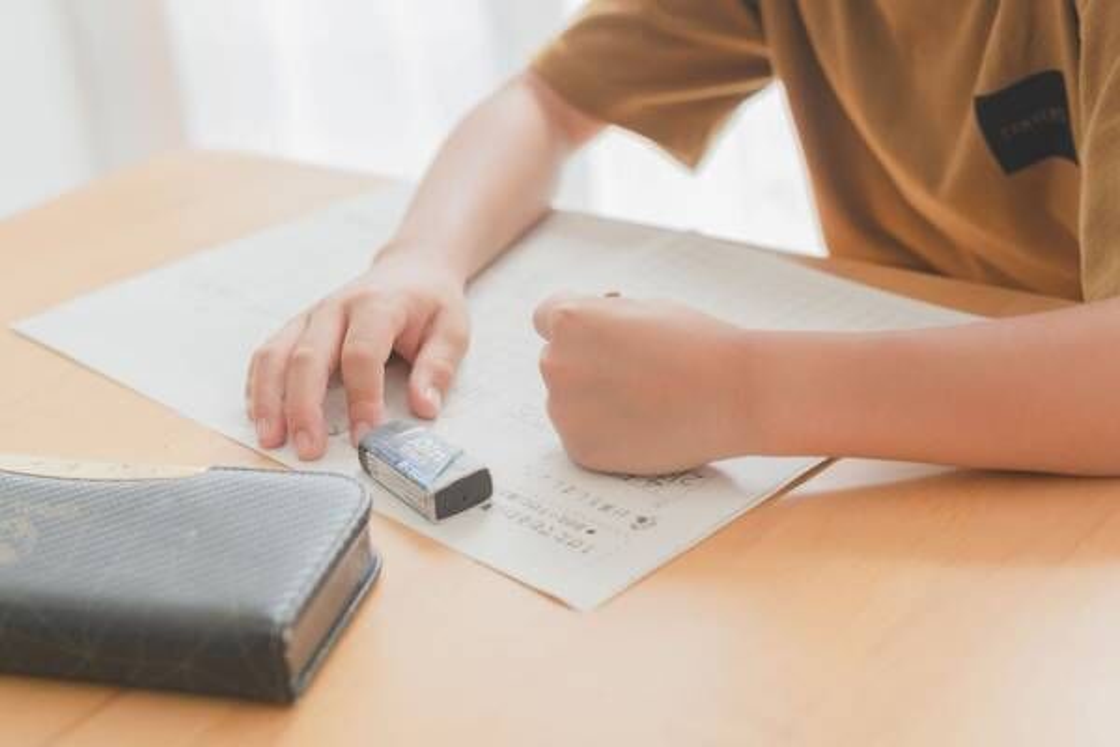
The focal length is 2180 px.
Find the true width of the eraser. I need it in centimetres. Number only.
2.6
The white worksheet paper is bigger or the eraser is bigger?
white worksheet paper
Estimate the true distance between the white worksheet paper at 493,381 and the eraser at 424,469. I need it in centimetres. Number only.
9.6
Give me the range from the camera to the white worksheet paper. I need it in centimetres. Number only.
87.2
